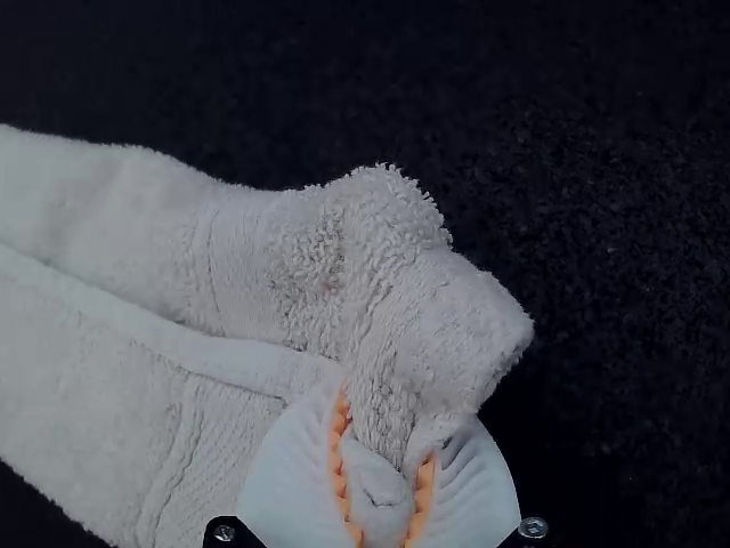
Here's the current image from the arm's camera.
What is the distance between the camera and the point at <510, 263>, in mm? 147mm
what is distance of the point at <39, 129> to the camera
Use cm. 22.5cm
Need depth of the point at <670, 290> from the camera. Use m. 0.133m
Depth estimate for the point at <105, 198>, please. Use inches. 7.3in
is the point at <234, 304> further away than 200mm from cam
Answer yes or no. no
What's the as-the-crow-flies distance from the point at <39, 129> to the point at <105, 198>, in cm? 7.9cm
